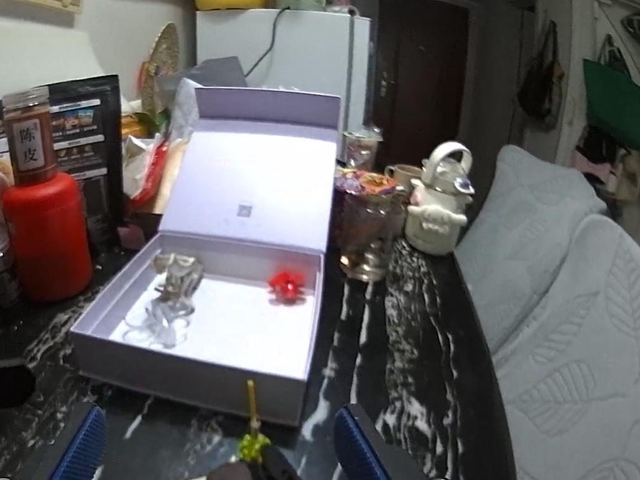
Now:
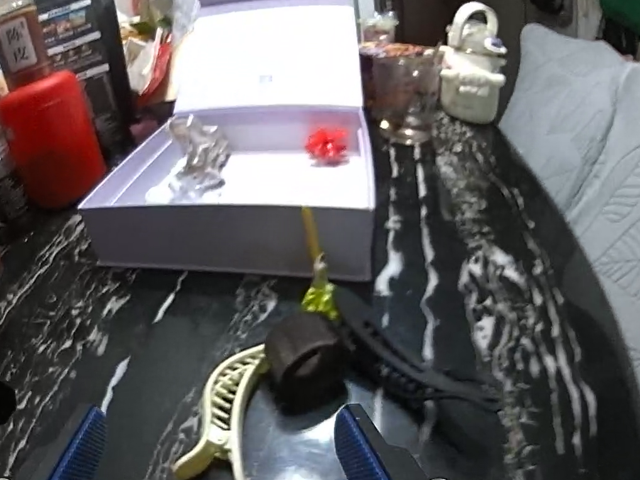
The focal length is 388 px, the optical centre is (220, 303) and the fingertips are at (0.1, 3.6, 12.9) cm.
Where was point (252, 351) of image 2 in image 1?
out of view
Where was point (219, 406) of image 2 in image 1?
out of view
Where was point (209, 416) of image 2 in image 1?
out of view
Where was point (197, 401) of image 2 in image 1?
out of view
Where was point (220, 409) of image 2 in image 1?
out of view
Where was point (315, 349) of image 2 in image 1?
out of view
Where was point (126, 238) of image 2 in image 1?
[105, 359]
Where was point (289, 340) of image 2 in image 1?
out of view
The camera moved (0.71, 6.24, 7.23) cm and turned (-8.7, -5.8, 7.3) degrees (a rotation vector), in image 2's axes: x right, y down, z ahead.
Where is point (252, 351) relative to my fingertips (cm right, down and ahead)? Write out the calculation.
Match in image 1: out of view, so can't triangulate
Depth ≈ 20.6 cm
Right of the camera = (x - centre x) * depth / focal length = (252 - 220) * 20.6 / 388 = 1.7 cm
Down from the camera = (y - centre y) * depth / focal length = (351 - 303) * 20.6 / 388 = 2.5 cm
Offset = (right, down, depth) - fingertips = (1.7, 2.5, 20.6) - (0.1, 3.6, 12.9) = (1.6, -1.1, 7.7) cm
Between the fingers? no
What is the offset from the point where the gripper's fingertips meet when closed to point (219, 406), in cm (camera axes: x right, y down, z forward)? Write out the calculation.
Match in image 1: out of view, so can't triangulate
Depth ≈ 18.7 cm
Right of the camera = (x - centre x) * depth / focal length = (219 - 220) * 18.7 / 388 = 0.0 cm
Down from the camera = (y - centre y) * depth / focal length = (406 - 303) * 18.7 / 388 = 5.0 cm
Offset = (right, down, depth) - fingertips = (0.0, 5.0, 18.7) - (0.1, 3.6, 12.9) = (-0.1, 1.4, 5.8) cm
Between the fingers? no
